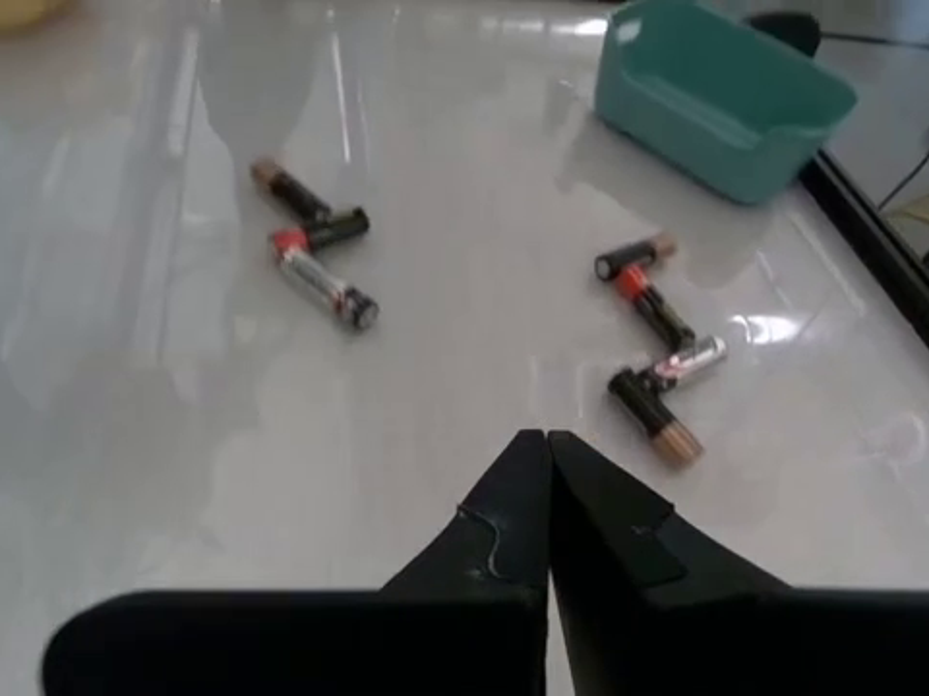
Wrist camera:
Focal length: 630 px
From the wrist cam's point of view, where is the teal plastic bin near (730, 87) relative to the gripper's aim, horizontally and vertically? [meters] right 0.165 meters, then up 0.075 meters
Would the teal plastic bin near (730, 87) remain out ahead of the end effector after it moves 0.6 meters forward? no
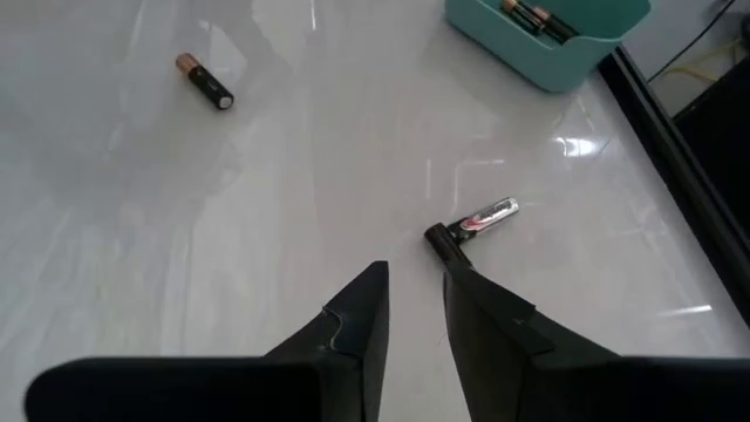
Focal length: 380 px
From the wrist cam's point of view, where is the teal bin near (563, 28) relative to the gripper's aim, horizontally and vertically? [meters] right 0.155 meters, then up 0.092 meters
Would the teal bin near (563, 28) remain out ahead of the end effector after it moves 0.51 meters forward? no
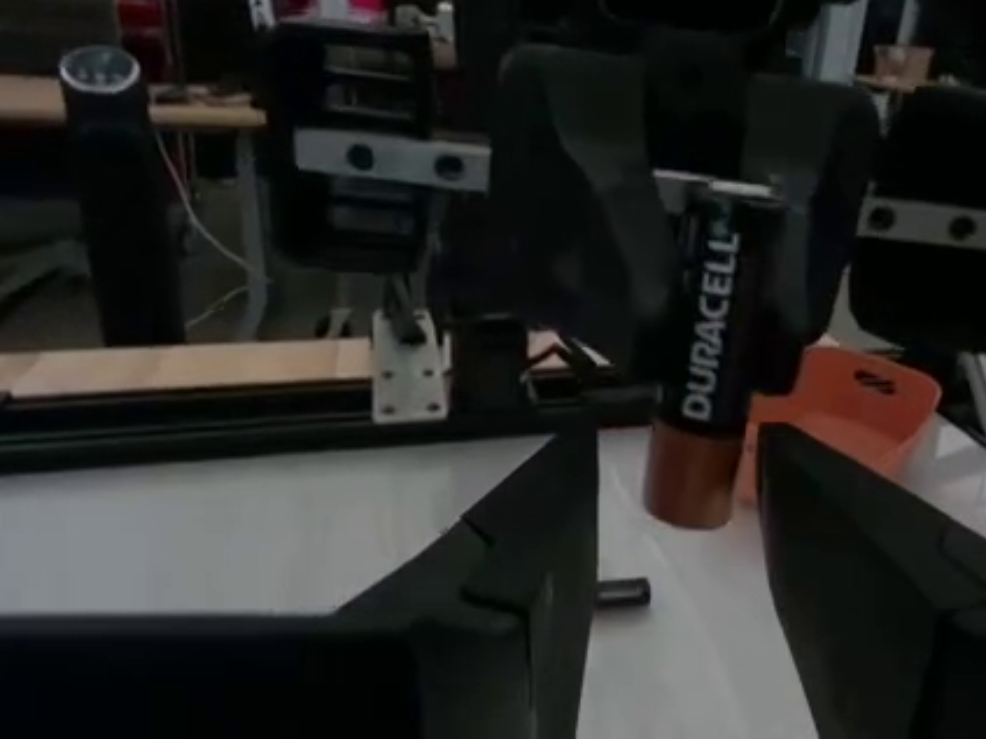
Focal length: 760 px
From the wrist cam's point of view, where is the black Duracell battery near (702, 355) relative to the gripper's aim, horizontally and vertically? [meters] right 0.003 meters, then up 0.017 meters
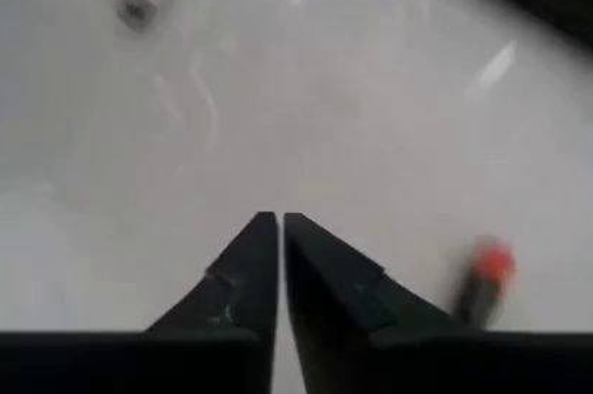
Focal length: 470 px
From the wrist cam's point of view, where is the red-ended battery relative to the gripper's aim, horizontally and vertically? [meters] right 0.090 meters, then down 0.056 meters
